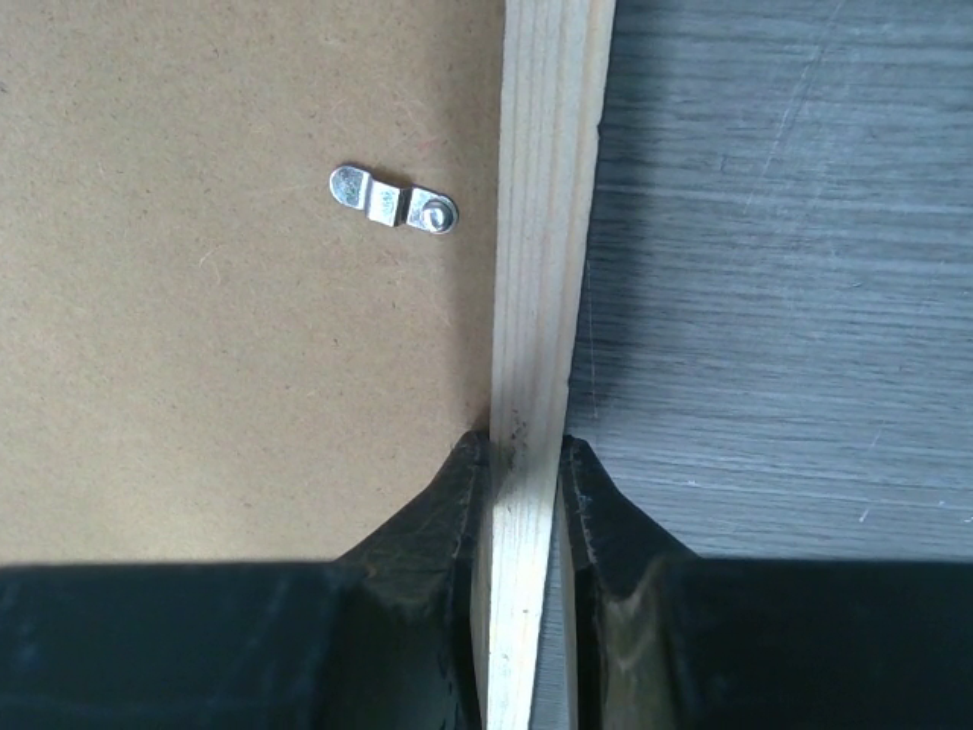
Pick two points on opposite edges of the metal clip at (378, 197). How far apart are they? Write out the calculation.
Physical size: about 2.4 cm
Edge pixels: (330, 182), (454, 222)
Size in pixels = sqrt((454 - 330)^2 + (222 - 182)^2) = 130 px
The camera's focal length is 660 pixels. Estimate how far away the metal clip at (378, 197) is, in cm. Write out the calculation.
Depth = focal length * physical size / size in pixels = 660 * 2.4 / 130 = 12.2 cm
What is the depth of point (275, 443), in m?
0.161
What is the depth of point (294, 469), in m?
0.166
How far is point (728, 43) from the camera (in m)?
0.106
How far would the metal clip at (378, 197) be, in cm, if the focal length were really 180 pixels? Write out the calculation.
Depth = focal length * physical size / size in pixels = 180 * 2.4 / 130 = 3.3 cm
